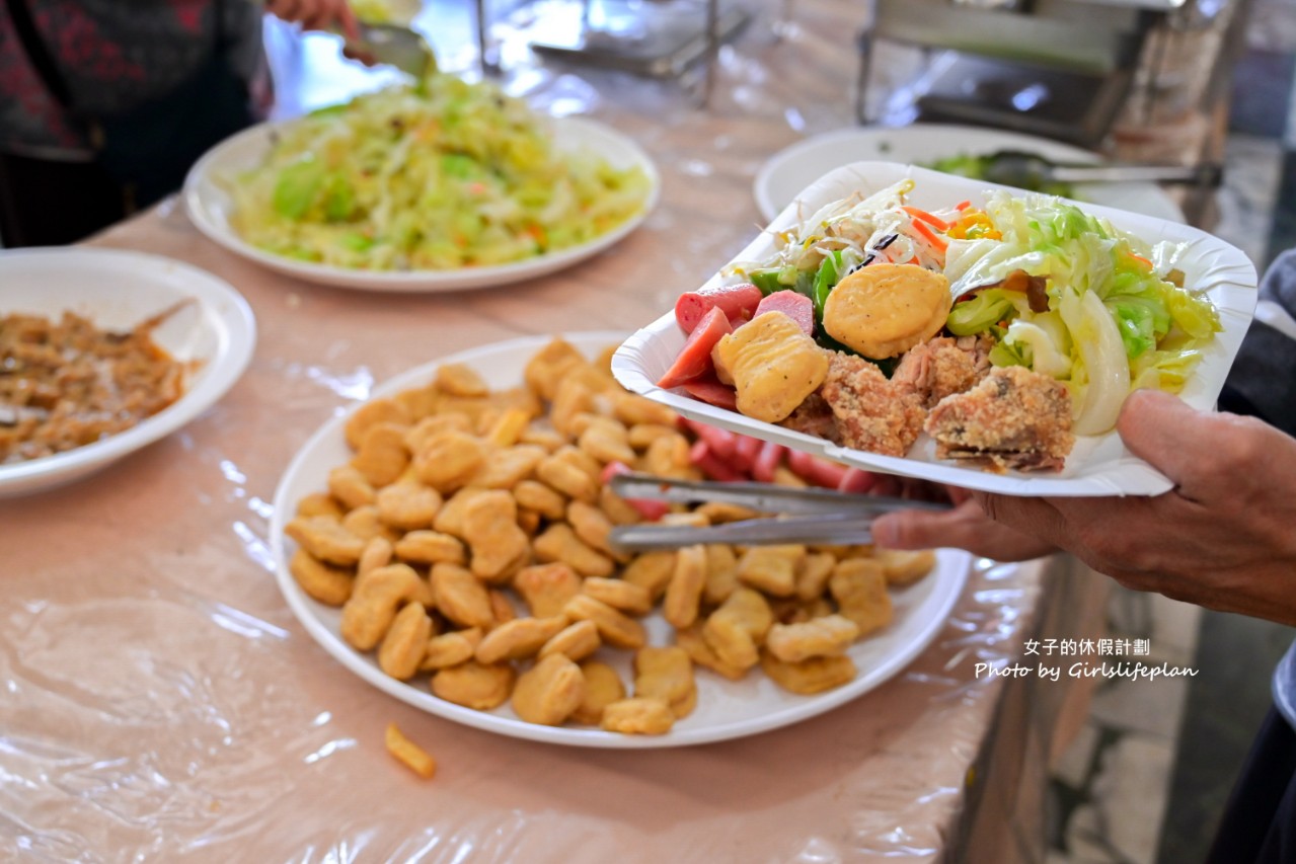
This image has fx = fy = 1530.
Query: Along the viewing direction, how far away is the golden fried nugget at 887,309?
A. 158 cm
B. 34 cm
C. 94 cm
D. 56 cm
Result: D
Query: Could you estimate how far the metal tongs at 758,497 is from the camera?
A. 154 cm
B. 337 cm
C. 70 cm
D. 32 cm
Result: C
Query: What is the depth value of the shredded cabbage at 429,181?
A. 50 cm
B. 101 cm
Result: B
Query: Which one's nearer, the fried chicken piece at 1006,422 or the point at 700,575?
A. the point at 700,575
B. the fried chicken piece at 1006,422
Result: B
